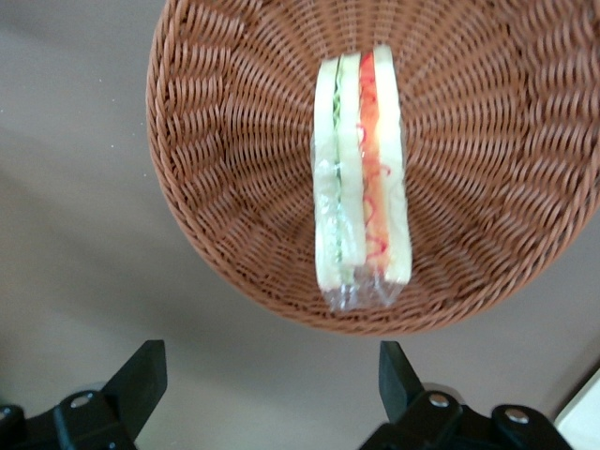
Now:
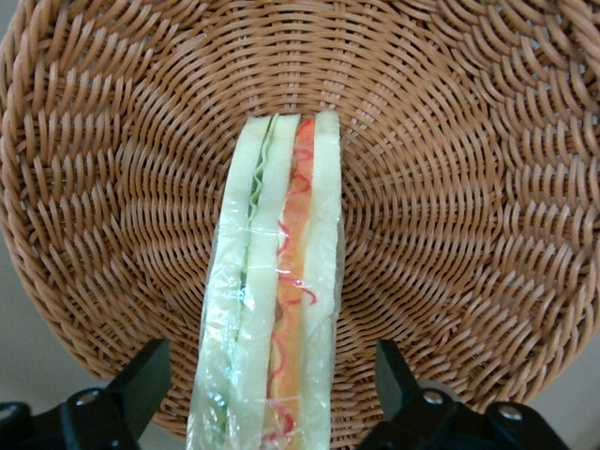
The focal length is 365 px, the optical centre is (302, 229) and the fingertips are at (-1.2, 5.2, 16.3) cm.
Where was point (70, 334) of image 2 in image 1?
[206, 243]
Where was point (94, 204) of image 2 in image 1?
[209, 148]
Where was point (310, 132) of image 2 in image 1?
[371, 63]
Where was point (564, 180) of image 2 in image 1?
[573, 72]
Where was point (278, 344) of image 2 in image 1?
[369, 202]
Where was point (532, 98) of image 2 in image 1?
[541, 10]
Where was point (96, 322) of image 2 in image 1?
[219, 235]
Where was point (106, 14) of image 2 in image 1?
[217, 1]
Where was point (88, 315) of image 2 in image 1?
[213, 230]
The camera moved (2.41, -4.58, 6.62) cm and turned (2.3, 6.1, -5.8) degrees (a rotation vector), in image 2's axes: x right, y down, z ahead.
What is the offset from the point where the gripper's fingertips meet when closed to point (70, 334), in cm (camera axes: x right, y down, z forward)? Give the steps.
Match in image 1: (206, 243)
Lens distortion: small
Corrected for the turn = (206, 243) rotated by (-2.3, -6.1, 5.8) degrees = (161, 246)
Parallax in x = 161 - 70 = 91 px
Pixels from centre = 161 - 302 = -141 px
Depth = (focal length * move right - pixels from centre * move ahead) / parallax = (365 * 2.41 - (-141) * 6.62) / 91 = (879.65 - (-933.42)) / 91 = 1813.07 / 91 = 19.9 cm
Right of the camera: about -12.8 cm
Down from the camera: about 5.7 cm
From the fingertips = (right, down, depth) - fingertips = (-12.8, 5.7, 19.9) - (-1.2, 5.2, 16.3) = (-11.6, 0.5, 3.6) cm
Is that point where the fingertips would close? no
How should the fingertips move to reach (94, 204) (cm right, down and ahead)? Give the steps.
Match in image 1: (209, 148)
Lens distortion: small
Corrected for the turn = (209, 148) rotated by (-2.3, -6.1, 5.8) degrees = (176, 150)
Parallax in x = 176 - 94 = 82 px
Pixels from centre = 176 - 302 = -126 px
Depth = (focal length * move right - pixels from centre * move ahead) / parallax = (365 * 2.41 - (-126) * 6.62) / 82 = (879.65 - (-834.12)) / 82 = 1713.77 / 82 = 20.9 cm
Right of the camera = (x - centre x) * depth / focal length = (94 - 302) * 20.9 / 365 = -11.9 cm
Down from the camera = (y - centre y) * depth / focal length = (204 - 229) * 20.9 / 365 = -1.4 cm
From the fingertips = (right, down, depth) - fingertips = (-11.9, -1.4, 20.9) - (-1.2, 5.2, 16.3) = (-10.7, -6.6, 4.6) cm
Is that point where the fingertips would close? no
